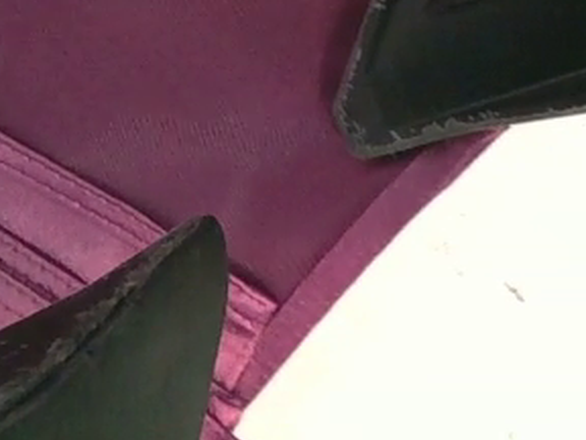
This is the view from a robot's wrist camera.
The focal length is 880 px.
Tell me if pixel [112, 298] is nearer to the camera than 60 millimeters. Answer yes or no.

No.

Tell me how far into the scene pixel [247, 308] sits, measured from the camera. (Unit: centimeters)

Its depth is about 21.1 centimeters.

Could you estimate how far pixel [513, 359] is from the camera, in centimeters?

That's 22.8 centimeters.

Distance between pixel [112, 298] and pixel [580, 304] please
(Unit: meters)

Best guess: 0.152 meters.

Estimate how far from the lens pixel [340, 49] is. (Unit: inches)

It's about 7.8 inches away.

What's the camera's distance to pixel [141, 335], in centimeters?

Its depth is about 11.3 centimeters.

